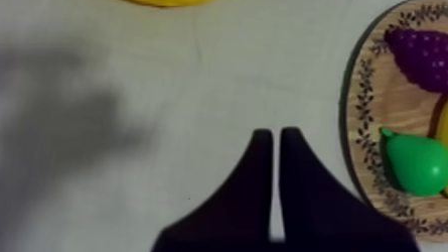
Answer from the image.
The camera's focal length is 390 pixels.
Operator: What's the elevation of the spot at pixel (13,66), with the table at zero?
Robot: 0.0 cm
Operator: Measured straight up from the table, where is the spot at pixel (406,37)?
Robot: 3.2 cm
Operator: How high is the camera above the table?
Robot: 41.3 cm
